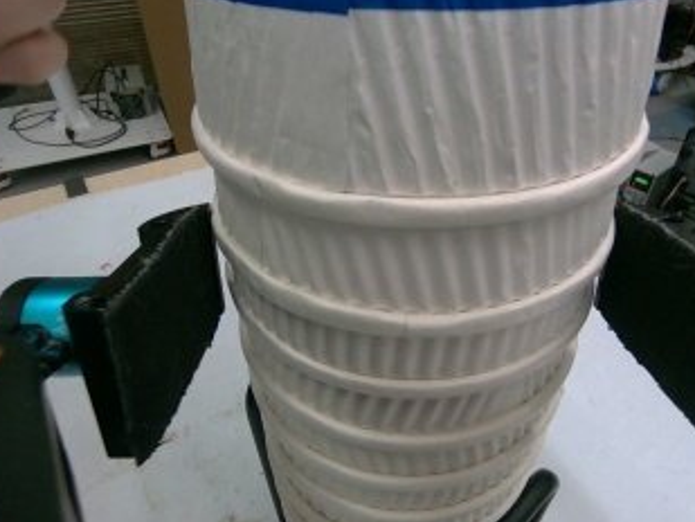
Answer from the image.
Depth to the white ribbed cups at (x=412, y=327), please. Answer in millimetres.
Approximately 62 millimetres.
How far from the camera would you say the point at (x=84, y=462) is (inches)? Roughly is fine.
Approximately 11 inches.
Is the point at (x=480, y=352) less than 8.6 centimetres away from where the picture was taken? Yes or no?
Yes.
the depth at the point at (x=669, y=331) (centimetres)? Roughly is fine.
Approximately 8 centimetres.
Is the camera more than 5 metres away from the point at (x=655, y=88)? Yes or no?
No.
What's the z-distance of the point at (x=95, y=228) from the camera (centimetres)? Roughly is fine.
Approximately 46 centimetres.
